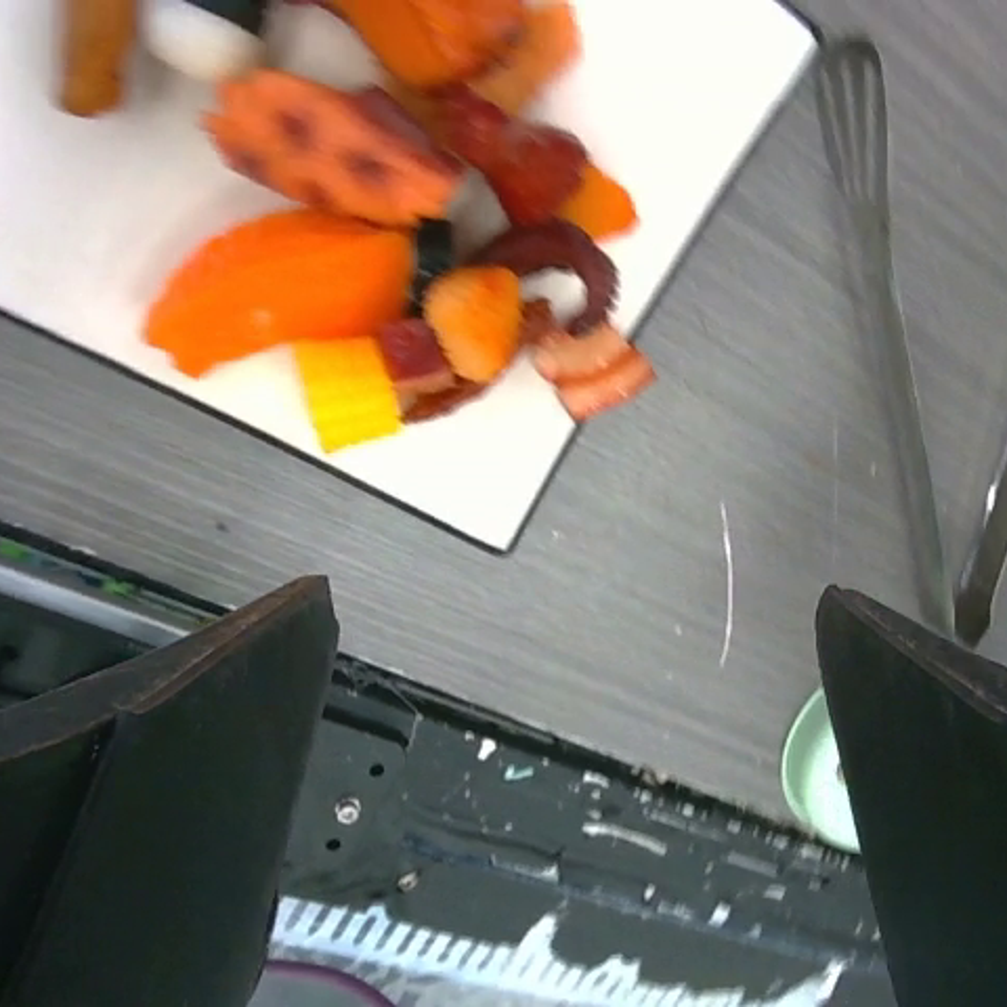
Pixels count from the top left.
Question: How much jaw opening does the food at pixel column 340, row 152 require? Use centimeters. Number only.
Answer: 3.3

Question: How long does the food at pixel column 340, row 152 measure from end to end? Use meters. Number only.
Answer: 0.073

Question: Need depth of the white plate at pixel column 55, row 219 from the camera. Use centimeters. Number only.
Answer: 24.5

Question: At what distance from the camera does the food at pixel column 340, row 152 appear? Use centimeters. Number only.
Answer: 22.4

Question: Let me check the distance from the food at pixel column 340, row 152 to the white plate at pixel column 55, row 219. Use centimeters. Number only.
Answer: 9.5

